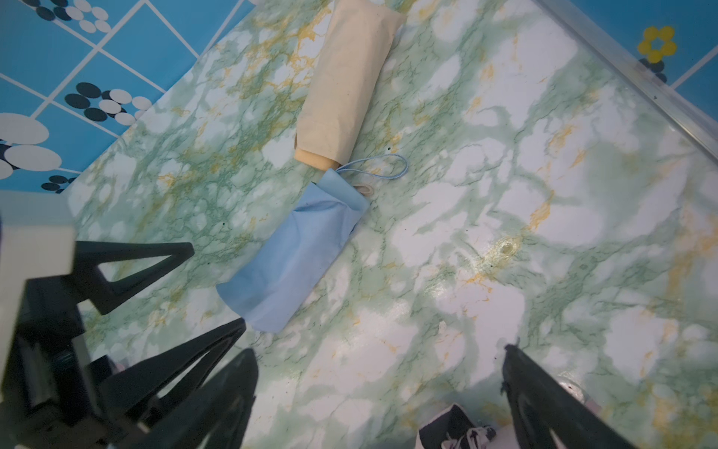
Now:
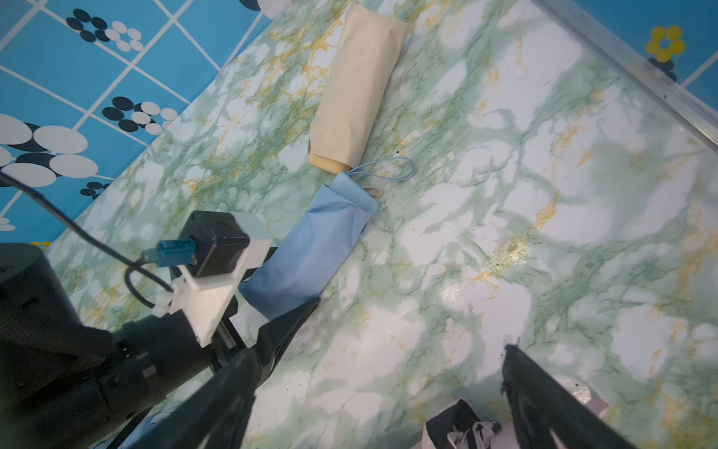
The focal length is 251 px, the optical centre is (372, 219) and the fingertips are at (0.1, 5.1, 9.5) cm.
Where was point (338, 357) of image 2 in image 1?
[326, 362]
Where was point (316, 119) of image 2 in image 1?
[303, 112]
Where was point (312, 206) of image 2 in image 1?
[299, 205]
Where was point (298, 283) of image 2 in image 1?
[284, 286]
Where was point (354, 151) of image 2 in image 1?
[343, 147]
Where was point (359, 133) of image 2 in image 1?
[349, 128]
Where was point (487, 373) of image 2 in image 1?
[480, 377]
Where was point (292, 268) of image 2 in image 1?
[278, 269]
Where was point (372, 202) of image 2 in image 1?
[362, 201]
